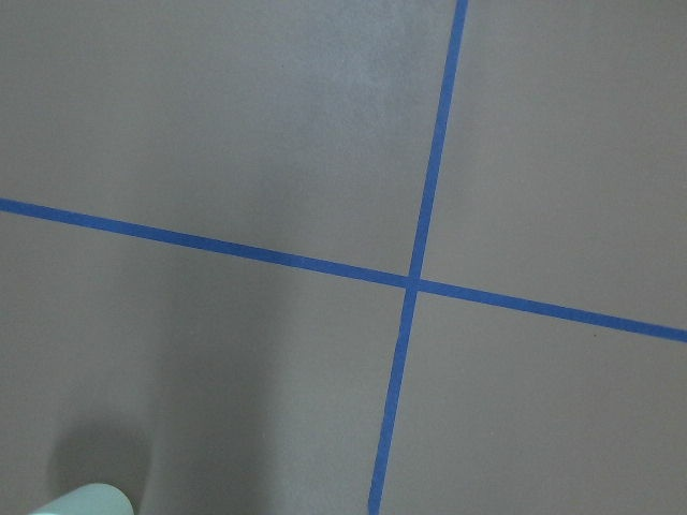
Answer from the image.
In this image, the depth of the surface at (678, 222) is roughly 45 centimetres.
The estimated distance from the surface at (378, 52) to the surface at (678, 222) is 31 centimetres.
The surface at (532, 173) is at a depth of 44 centimetres.
Seen from the camera, the surface at (546, 358) lies at a depth of 43 centimetres.
